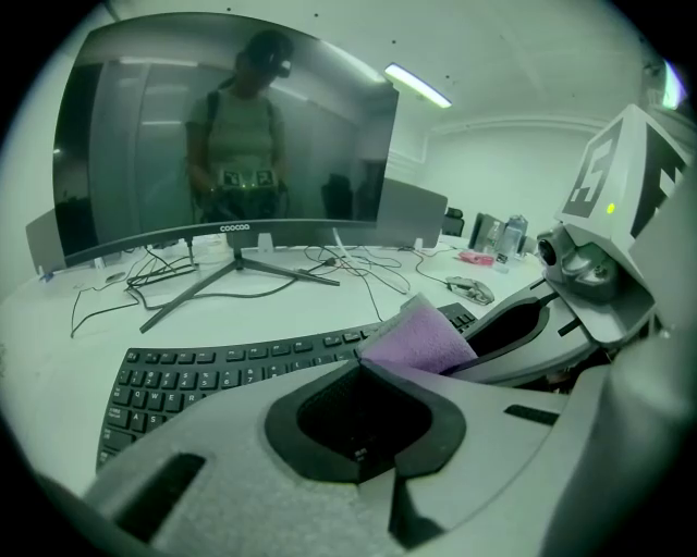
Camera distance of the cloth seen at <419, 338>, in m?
0.101 m

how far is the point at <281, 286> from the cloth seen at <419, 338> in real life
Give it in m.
0.250 m

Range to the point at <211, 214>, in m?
0.185 m

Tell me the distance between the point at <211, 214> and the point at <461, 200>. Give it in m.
3.547 m

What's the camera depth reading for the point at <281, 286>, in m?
0.279 m

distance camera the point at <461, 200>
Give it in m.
2.596 m

